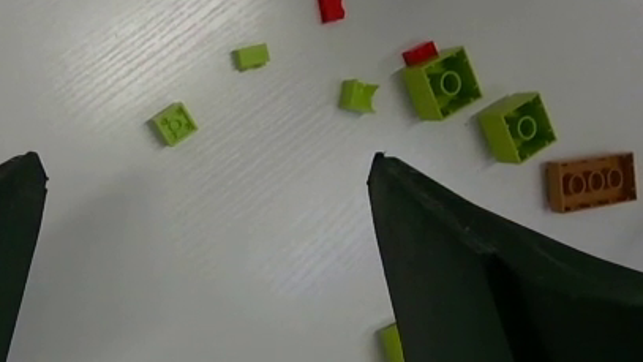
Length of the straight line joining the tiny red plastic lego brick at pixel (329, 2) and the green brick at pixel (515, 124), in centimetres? 13.1 centimetres
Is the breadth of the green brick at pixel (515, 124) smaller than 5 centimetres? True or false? true
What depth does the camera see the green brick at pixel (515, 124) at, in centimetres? 35.4 centimetres
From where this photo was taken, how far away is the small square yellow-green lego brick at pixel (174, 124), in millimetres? 300 millimetres
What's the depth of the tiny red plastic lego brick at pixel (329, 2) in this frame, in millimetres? 333 millimetres
